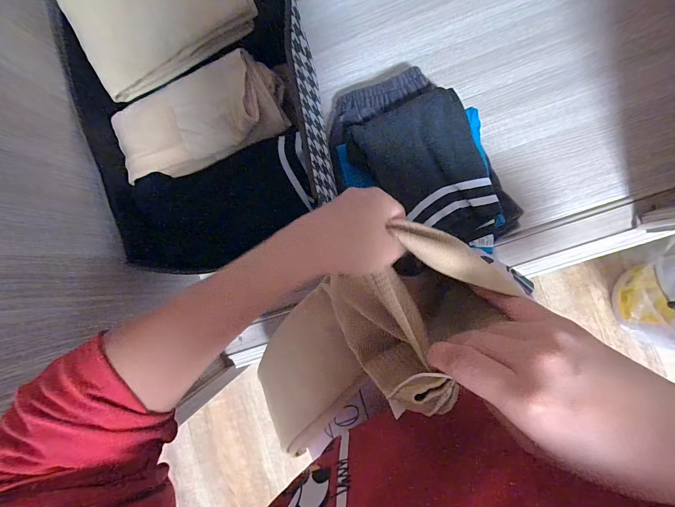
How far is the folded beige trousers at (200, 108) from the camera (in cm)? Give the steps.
Edges: (124, 156), (282, 82)
True size ≈ 24.7 cm
Size in pixels = √((282 - 124)² + (156 - 82)²) = 174 px
Focal length ≈ 310 px
Distance = focal length × true size / size in pixels = 310 × 24.7 / 174 = 44.0 cm
